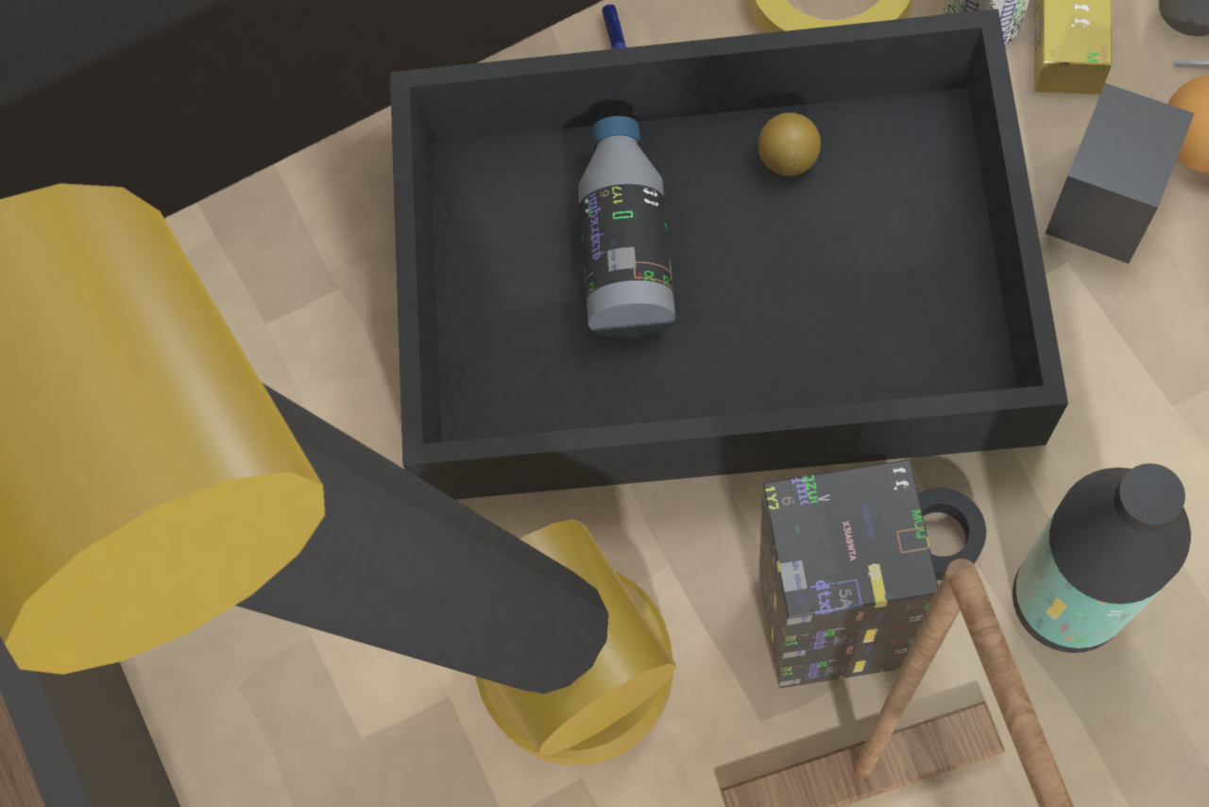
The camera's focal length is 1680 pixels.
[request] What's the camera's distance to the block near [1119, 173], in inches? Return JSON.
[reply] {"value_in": 39.0}
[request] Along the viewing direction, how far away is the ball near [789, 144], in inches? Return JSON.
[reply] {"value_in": 41.6}
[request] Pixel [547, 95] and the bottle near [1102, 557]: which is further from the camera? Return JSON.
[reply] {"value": "pixel [547, 95]"}
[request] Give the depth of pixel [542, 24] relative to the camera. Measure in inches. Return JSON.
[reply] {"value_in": 62.6}
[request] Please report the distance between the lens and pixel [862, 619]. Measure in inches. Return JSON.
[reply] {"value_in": 32.8}
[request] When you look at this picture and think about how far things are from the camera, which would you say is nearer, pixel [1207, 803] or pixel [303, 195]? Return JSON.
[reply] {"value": "pixel [1207, 803]"}
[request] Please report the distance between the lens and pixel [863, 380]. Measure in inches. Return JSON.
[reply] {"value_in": 40.9}
